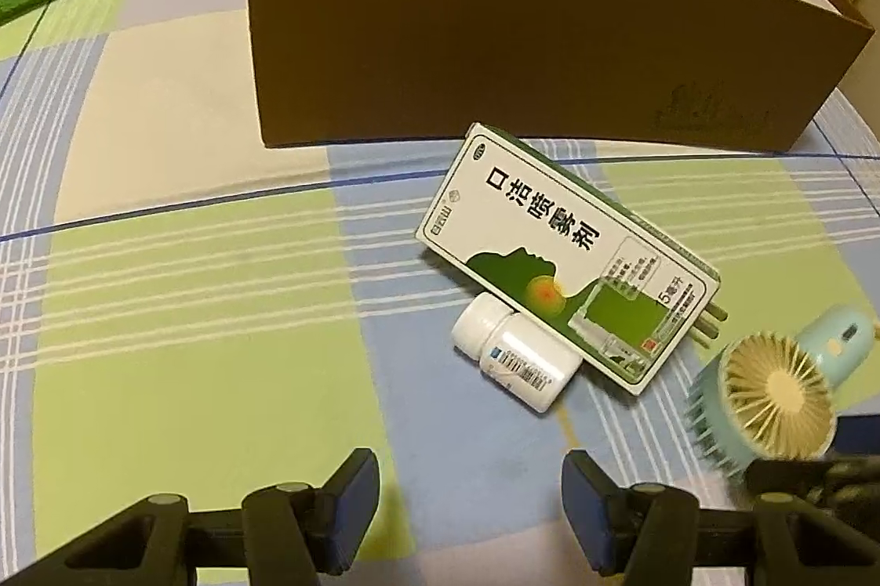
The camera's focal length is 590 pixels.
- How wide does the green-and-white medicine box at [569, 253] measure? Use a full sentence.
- The real width of the green-and-white medicine box at [569, 253] is roughly 56 mm.
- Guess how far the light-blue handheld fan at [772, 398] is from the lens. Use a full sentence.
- The depth of the light-blue handheld fan at [772, 398] is 213 mm.
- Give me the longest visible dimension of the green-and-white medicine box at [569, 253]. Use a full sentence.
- Judging from the image, the green-and-white medicine box at [569, 253] is about 113 mm long.
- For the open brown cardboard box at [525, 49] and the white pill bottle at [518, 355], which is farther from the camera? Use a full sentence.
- Comparing the open brown cardboard box at [525, 49] with the white pill bottle at [518, 355], the object at greater depth is the open brown cardboard box.
